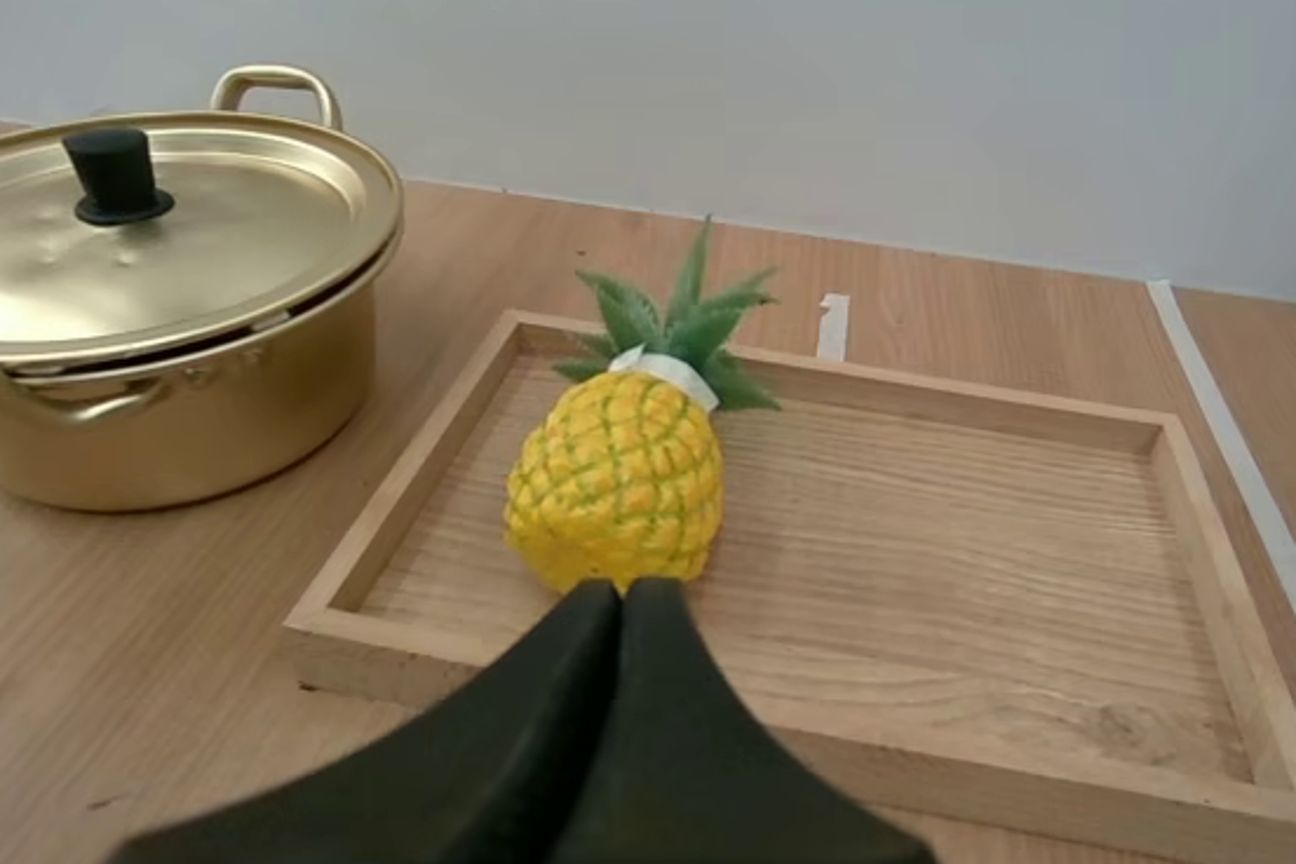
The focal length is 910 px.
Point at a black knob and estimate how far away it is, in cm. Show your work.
Location: (111, 160)
Endpoints: (111, 129), (127, 222)
Size in the image = sqrt((127 - 111)^2 + (222 - 129)^2) = 94 px
True size ≈ 2.8 cm
Distance = focal length * true size / size in the image = 910 * 2.8 / 94 = 27.1 cm
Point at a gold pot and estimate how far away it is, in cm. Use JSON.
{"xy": [174, 304], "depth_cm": 25.9}
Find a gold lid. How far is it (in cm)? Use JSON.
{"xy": [289, 203], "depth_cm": 31.4}
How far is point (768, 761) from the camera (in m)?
0.070
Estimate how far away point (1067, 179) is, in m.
0.448
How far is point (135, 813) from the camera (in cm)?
21.4
